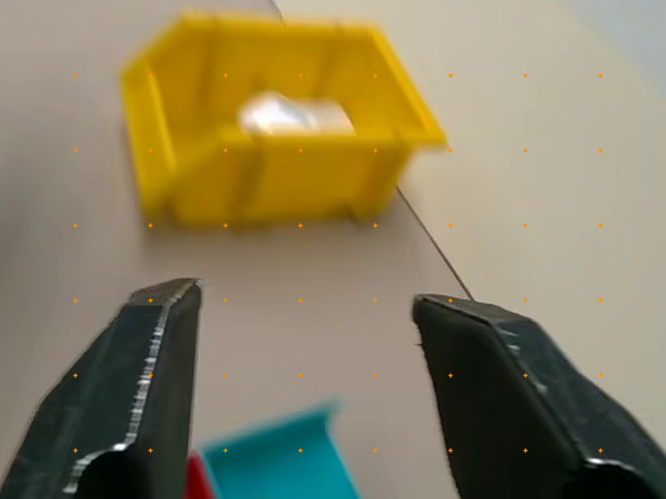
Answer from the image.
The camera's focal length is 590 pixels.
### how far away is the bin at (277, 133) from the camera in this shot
About 298mm.

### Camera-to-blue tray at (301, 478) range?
About 263mm.

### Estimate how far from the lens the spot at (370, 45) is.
About 389mm.

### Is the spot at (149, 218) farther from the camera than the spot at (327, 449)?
Yes.

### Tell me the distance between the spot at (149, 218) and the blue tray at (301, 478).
About 166mm.

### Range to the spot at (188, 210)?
About 324mm.

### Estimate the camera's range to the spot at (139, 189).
About 338mm.

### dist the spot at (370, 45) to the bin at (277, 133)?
About 128mm.

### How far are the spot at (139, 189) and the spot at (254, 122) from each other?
About 79mm.

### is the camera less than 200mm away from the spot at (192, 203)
No.

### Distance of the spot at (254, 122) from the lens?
About 348mm.

